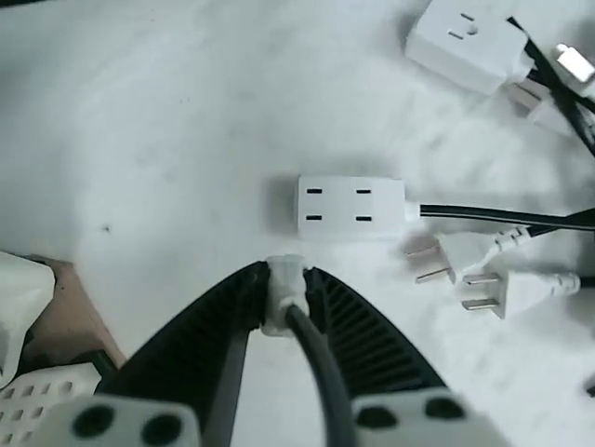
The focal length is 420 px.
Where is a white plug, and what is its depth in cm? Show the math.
Location: (513, 292)
Edge pixels: (519, 272), (522, 311)
Size in pixels = sqrt((522 - 519)^2 + (311 - 272)^2) = 39 px
True size: about 1.8 cm
Depth = focal length * true size / size in pixels = 420 * 1.8 / 39 = 19.4 cm
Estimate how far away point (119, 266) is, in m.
0.21
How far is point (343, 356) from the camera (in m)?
0.09
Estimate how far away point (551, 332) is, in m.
0.19
